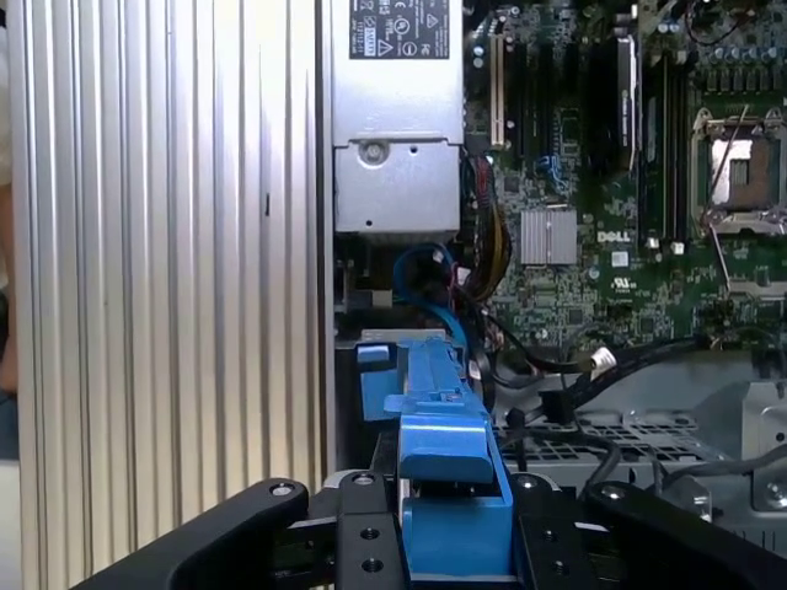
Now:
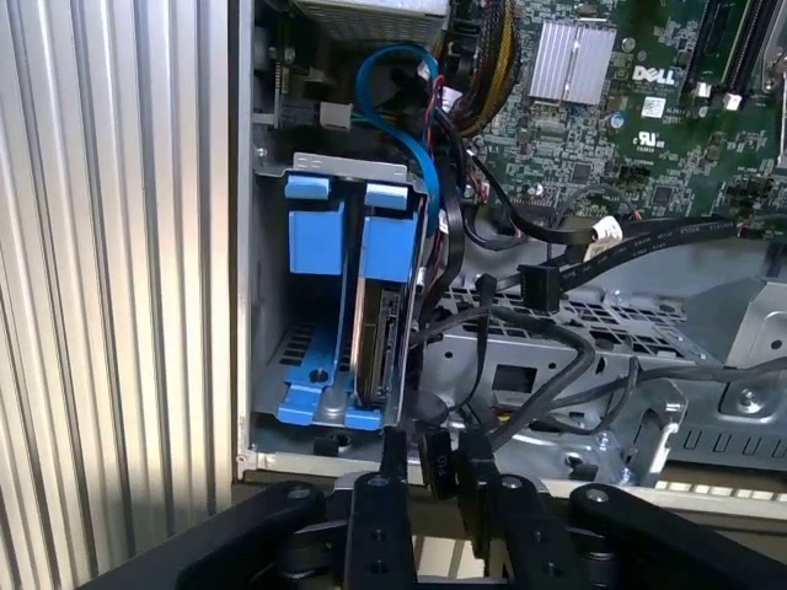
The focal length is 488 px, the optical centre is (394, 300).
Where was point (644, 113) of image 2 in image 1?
[614, 264]
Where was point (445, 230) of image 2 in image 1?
[477, 376]
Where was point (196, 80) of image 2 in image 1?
[259, 283]
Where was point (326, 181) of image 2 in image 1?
[386, 347]
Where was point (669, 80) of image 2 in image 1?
[626, 238]
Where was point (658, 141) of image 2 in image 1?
[631, 283]
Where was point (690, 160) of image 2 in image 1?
[661, 294]
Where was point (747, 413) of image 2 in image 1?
[780, 507]
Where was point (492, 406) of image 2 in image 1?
hidden
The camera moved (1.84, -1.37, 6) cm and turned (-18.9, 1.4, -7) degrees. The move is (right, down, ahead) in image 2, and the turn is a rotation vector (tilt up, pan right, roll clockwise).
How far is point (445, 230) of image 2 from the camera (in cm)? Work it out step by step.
Same point in image 1: (477, 376)
Lens distortion: small
Without the rotation = (477, 376) rotated by (18.9, -1.4, 7) degrees = (465, 223)
Disparity in x = 465 - 445 = 20 px
Pixels from centre = 465 - 394 = 71 px
Depth = (focal length · move right - pixels from centre · move ahead) / disparity = (488 · 1.84 - 71 · 6) / 20 = (897.92 - 426) / 20 = 471.92 / 20 = 23.6 cm
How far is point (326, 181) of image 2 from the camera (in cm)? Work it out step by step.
Same point in image 1: (386, 347)
Lens distortion: small
Without the rotation = (386, 347) rotated by (18.9, -1.4, 7) degrees = (378, 182)
Disparity in x = 378 - 326 = 52 px
Pixels from centre = 378 - 394 = -16 px
Depth = (focal length · move right - pixels from centre · move ahead) / disparity = (488 · 1.84 - (-16) · 6) / 52 = (897.92 - (-96)) / 52 = 993.92 / 52 = 19.1 cm
